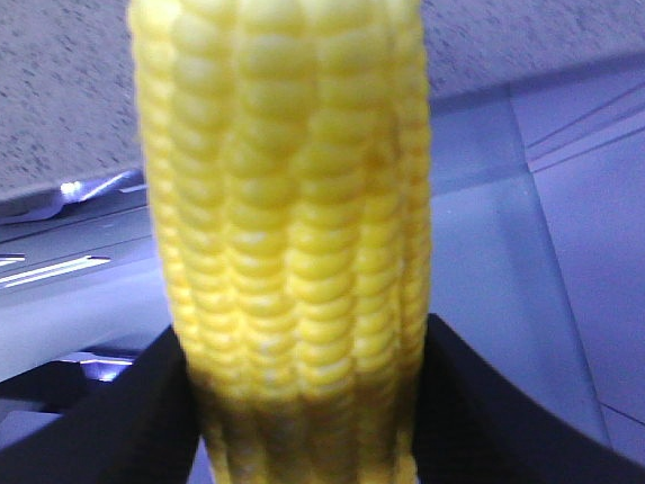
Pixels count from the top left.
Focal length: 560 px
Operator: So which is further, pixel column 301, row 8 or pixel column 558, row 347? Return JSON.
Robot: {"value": "pixel column 558, row 347"}
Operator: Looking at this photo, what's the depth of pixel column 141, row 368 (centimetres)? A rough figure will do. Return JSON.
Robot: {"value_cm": 9}
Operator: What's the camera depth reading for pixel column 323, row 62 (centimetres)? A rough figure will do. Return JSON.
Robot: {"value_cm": 7}
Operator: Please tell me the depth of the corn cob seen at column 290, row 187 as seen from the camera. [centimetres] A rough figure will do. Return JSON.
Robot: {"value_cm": 8}
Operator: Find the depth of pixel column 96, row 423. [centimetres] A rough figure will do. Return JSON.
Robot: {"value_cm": 7}
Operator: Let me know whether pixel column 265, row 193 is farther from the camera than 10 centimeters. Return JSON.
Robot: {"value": false}
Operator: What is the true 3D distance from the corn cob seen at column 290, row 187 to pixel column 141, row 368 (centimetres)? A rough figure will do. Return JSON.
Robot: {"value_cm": 4}
